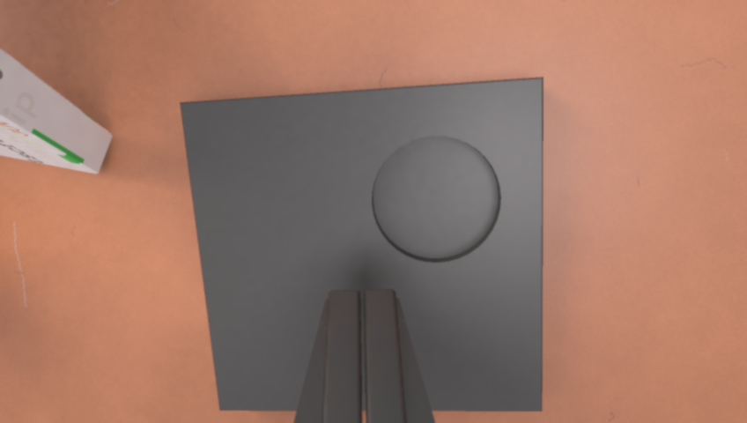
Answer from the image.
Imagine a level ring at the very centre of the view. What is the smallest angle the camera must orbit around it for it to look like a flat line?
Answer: 78°
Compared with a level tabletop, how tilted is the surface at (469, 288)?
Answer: 0°
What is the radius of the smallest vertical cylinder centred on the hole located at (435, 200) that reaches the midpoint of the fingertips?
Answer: 3 cm
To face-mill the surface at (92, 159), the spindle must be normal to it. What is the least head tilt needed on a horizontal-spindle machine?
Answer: 0°
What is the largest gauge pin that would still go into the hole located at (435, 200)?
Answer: 3 cm
